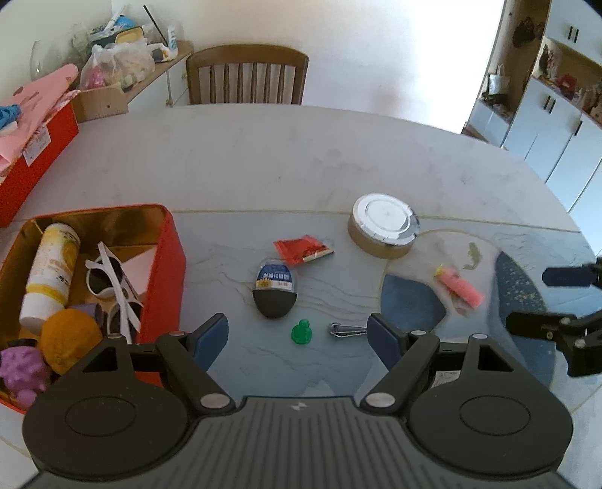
I want the one farther from the camera, point (108, 189) or point (213, 260). It would be point (108, 189).
I want the one farther from the camera, point (362, 144) or point (347, 324). It would be point (362, 144).
I want the one farther from the camera, point (115, 258) or point (421, 58). It would be point (421, 58).
What's the z-distance of point (208, 298) from the camera? Roughly is fine. It's 235 millimetres away.
Give me the direct distance from point (421, 58) to point (208, 298). Roughly is fine. It comes to 1261 millimetres.
I want to know how far point (362, 144) is from point (115, 258). Roughly is fine. roughly 384 millimetres
